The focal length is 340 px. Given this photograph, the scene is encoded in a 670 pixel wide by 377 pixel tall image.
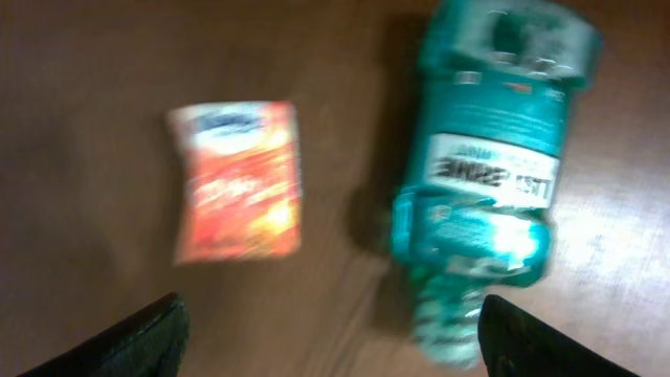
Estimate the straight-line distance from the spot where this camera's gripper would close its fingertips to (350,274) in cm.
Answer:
9.5

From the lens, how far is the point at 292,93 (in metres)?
0.19

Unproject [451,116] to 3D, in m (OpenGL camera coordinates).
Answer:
(0.056, 0.033, -0.158)

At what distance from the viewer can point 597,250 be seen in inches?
7.46

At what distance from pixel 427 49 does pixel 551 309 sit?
0.517ft

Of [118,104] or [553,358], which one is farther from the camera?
[118,104]

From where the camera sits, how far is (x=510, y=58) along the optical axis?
5.95 inches

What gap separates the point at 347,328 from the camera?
188mm

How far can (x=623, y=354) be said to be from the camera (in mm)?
187

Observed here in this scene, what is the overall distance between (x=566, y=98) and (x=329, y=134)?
11.7 cm

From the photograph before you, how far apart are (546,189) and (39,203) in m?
0.27

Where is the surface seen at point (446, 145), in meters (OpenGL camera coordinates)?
(0.053, 0.019, -0.156)

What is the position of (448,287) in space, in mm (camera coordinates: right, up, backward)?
(54, -46, -156)

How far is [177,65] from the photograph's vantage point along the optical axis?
0.19 m

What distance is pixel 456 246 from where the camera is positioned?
0.15m

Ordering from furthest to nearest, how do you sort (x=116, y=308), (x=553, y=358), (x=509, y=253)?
(x=116, y=308) → (x=509, y=253) → (x=553, y=358)

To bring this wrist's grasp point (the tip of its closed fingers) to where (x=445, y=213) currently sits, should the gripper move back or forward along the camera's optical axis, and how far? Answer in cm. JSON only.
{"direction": "forward", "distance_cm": 5.7}

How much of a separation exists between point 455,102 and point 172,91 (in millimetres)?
153

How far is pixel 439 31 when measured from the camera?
0.17 metres

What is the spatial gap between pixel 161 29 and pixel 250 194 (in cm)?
11.4

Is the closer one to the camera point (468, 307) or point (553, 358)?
point (553, 358)

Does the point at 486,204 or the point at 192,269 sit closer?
the point at 486,204

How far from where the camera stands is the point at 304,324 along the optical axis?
0.615ft

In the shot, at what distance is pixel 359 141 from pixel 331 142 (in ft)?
0.05

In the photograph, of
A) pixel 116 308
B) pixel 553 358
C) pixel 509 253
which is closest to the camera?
pixel 553 358

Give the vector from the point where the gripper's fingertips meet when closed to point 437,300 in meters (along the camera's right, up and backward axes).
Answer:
(0.050, -0.018, -0.065)

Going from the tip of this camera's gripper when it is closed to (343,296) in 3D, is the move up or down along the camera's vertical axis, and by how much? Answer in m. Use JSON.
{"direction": "down", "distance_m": 0.026}
